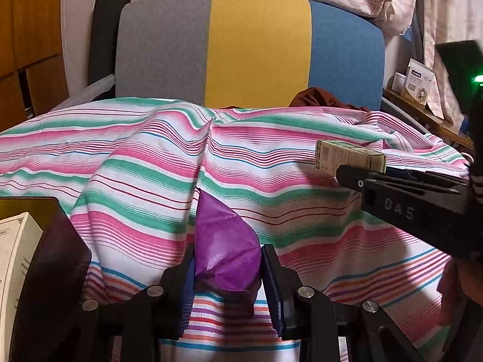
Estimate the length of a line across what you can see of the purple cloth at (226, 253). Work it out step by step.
Physical span ≈ 3.2 cm
Edge pixels: (194, 253), (261, 254)
Apparent span = √((261 - 194)² + (254 - 253)²) = 67 px
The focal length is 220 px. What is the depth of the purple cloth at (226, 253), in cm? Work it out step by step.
Depth = focal length × physical span / apparent span = 220 × 3.2 / 67 = 10.5 cm
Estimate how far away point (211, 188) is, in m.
0.18
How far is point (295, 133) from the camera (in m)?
0.27
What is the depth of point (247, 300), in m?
0.11
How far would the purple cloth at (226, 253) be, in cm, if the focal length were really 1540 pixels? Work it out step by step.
Depth = focal length × physical span / apparent span = 1540 × 3.2 / 67 = 73.6 cm
